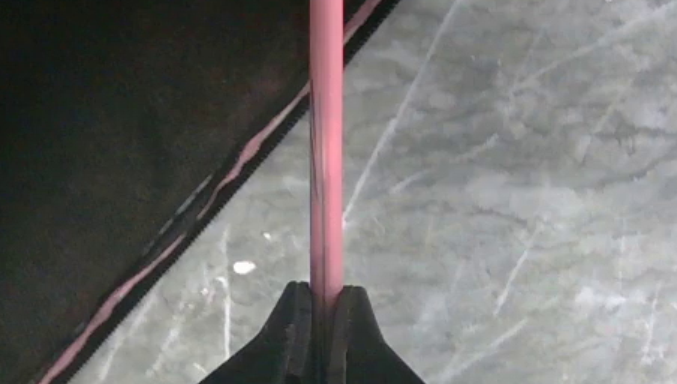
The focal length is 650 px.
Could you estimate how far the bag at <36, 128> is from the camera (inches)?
9.0
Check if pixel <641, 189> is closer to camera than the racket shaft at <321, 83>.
no
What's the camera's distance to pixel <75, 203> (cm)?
23.7
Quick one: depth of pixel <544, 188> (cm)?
25.9
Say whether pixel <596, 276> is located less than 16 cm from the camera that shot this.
no
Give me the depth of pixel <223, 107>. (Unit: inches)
9.2
